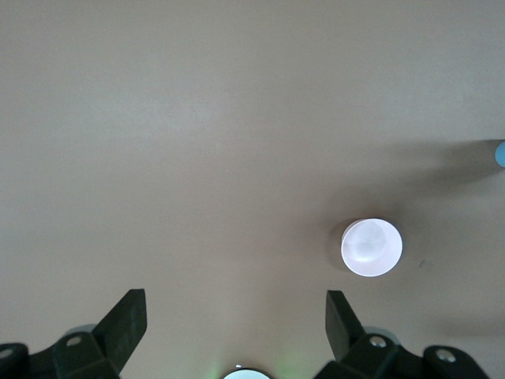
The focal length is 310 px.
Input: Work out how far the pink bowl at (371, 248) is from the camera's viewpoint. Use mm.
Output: 639 millimeters
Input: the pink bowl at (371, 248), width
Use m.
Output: 0.123 meters
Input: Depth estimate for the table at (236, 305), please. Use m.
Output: 0.672 meters
